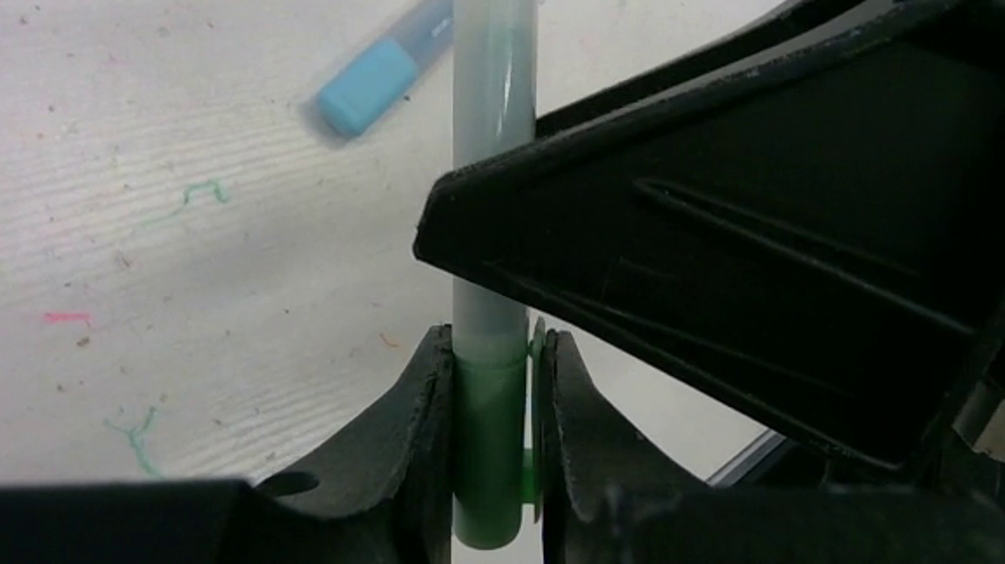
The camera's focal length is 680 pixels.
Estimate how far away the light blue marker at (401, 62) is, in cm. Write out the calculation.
Actual size ≈ 2.2 cm
Endpoints: (379, 38), (415, 78)
Size in pixels = √((415 - 379)² + (78 - 38)²) = 54 px
Depth = focal length · actual size / size in pixels = 680 · 2.2 / 54 = 27.7 cm
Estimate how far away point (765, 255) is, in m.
0.098
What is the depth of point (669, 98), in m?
0.096
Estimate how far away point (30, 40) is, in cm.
22.8
